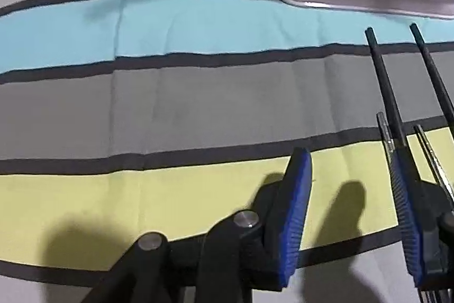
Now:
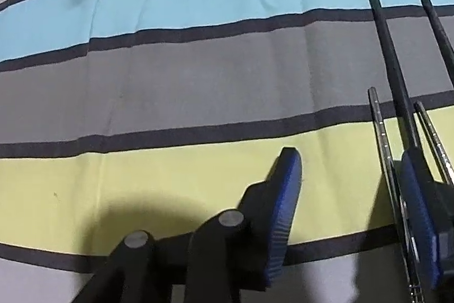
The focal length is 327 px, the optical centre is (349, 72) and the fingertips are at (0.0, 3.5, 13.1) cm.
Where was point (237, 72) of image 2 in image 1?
[264, 96]
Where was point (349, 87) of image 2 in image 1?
[363, 111]
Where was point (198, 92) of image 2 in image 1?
[233, 114]
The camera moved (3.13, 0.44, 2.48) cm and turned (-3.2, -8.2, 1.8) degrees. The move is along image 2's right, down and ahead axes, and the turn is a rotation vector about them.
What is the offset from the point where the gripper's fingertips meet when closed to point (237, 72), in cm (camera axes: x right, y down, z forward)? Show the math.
In image 1: (264, 96)
Lens distortion: small
Without the rotation = (264, 96) rotated by (3.2, 8.2, -1.8) degrees = (313, 79)
Parallax in x = 313 - 237 = 76 px
Pixels from centre = 313 - 349 = -36 px
Depth = (focal length * move right - pixels from centre * move ahead) / parallax = (327 * 3.13 - (-36) * 2.48) / 76 = (1023.51 - (-89.28)) / 76 = 1112.79 / 76 = 14.6 cm
Right of the camera ≈ -5.2 cm
Down from the camera ≈ 0.0 cm
From the fingertips = (right, down, depth) - fingertips = (-5.2, 0.0, 14.6) - (0.0, 3.5, 13.1) = (-5.2, -3.5, 1.5) cm
Would the fingertips close on that exact spot? no
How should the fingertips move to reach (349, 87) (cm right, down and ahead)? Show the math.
In image 1: (363, 111)
Lens distortion: small
Without the rotation = (363, 111) rotated by (3.2, 8.2, -1.8) degrees = (411, 92)
Parallax in x = 411 - 349 = 62 px
Pixels from centre = 411 - 349 = 62 px
Depth = (focal length * move right - pixels from centre * move ahead) / parallax = (327 * 3.13 - 62 * 2.48) / 62 = (1023.51 - 153.76) / 62 = 869.75 / 62 = 14.0 cm
Right of the camera = (x - centre x) * depth / focal length = (349 - 349) * 14.0 / 327 = 0.0 cm
Down from the camera = (y - centre y) * depth / focal length = (87 - 72) * 14.0 / 327 = 0.6 cm
From the fingertips = (right, down, depth) - fingertips = (0.0, 0.6, 14.0) - (0.0, 3.5, 13.1) = (0.0, -2.9, 0.9) cm
Would the fingertips close on that exact spot? no
